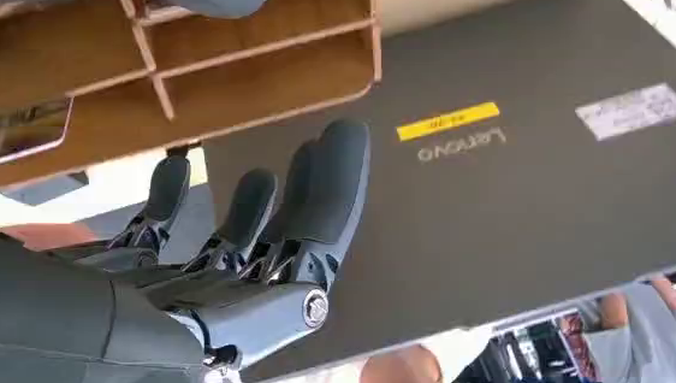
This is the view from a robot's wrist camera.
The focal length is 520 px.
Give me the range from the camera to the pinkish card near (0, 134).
About 18.9 cm

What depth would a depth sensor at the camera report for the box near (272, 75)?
About 24.1 cm

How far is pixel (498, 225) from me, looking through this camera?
About 33.0 cm

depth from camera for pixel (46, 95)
About 20.1 cm

